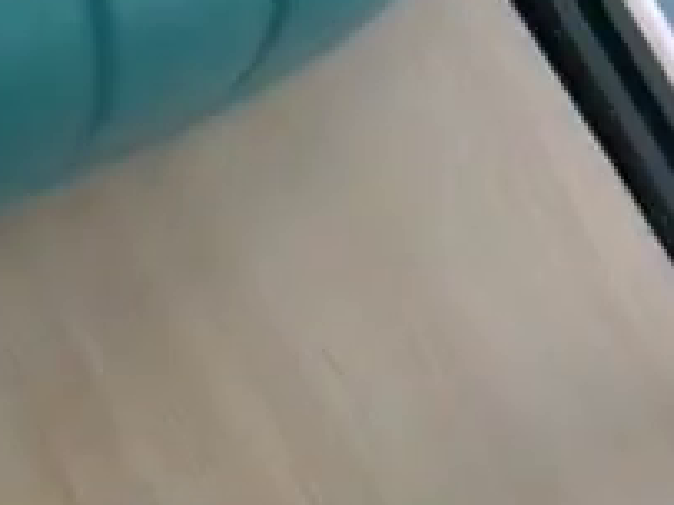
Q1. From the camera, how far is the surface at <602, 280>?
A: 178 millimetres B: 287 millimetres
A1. A: 178 millimetres

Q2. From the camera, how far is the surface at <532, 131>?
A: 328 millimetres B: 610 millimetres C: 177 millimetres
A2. C: 177 millimetres

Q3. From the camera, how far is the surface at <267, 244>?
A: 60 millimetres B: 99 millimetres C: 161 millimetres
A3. C: 161 millimetres

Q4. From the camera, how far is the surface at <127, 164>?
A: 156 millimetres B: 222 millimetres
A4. A: 156 millimetres

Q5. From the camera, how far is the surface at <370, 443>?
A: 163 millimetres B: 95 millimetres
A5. A: 163 millimetres

